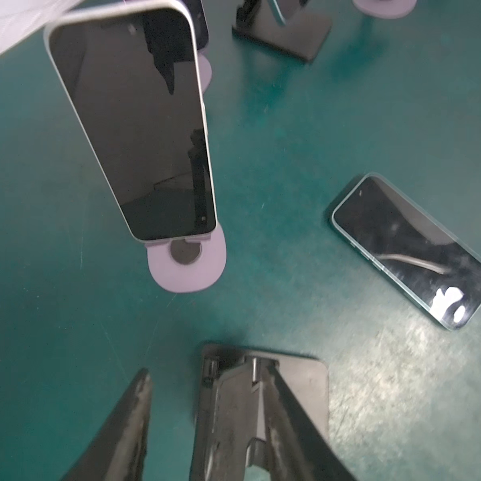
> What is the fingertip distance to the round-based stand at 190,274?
about 7.3 inches
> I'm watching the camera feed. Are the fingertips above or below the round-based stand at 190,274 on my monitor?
below
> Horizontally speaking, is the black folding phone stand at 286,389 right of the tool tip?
yes
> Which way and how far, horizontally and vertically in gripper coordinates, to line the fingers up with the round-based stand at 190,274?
left: 0.5 inches / down: 2.9 inches
